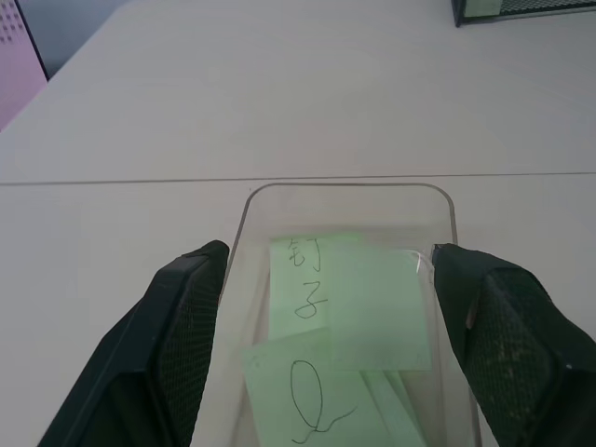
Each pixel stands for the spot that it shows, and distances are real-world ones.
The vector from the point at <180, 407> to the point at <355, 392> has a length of 4.1 inches.
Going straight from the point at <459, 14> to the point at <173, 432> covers 17.8 inches.
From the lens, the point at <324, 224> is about 9.3 inches away.
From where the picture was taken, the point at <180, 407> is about 2.6 inches away.
